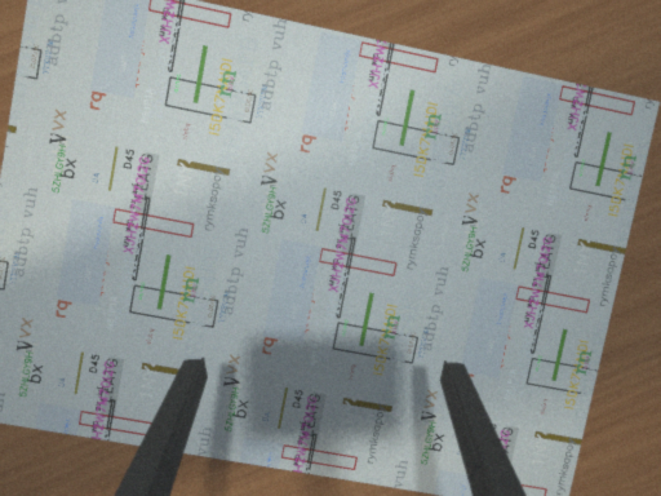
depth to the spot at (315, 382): 0.202 m.
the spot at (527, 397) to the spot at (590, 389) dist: 0.032 m.
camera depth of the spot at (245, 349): 0.200 m.
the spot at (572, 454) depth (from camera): 0.210 m.
